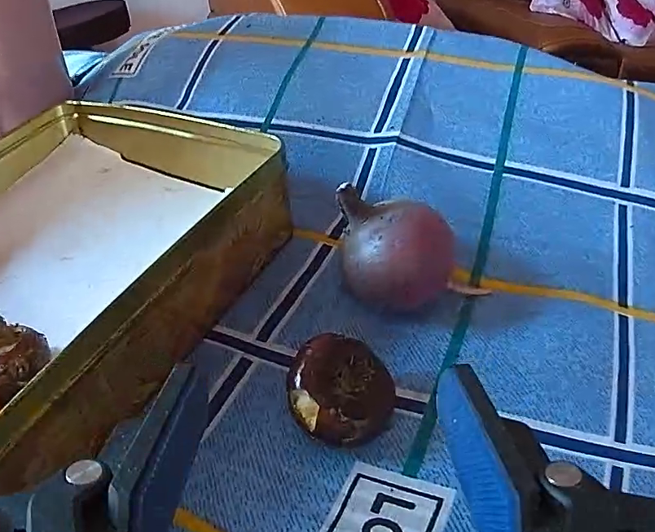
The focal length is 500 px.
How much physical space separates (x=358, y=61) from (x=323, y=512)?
0.942ft

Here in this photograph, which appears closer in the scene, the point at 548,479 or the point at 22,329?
the point at 548,479

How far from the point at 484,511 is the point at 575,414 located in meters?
0.119

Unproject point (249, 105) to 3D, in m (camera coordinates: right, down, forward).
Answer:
(-0.054, -0.112, 0.334)

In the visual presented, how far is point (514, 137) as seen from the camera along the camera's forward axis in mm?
278

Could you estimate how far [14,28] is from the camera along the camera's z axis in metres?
0.319

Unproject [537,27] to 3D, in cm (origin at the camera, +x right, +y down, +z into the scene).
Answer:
(86.3, -96.4, 174.7)

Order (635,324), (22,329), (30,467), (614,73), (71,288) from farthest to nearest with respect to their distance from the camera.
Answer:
(614,73)
(71,288)
(635,324)
(22,329)
(30,467)

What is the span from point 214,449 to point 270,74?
265 millimetres

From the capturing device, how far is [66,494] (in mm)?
66

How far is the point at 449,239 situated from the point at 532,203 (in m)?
0.087

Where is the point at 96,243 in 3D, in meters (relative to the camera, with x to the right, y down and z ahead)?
(-0.128, -0.012, 0.257)

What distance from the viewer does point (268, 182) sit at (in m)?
0.227

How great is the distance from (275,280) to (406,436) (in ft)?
0.337

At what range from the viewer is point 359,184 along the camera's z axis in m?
0.288

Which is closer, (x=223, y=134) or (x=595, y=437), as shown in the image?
(x=595, y=437)

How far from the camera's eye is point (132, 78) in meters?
0.372

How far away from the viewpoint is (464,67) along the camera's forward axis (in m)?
0.307

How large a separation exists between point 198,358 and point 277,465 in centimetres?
6.3

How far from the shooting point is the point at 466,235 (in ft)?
0.826

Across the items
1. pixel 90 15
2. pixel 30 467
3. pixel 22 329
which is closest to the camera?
pixel 30 467

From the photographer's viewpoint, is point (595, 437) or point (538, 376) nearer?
point (595, 437)

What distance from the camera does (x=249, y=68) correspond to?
346mm
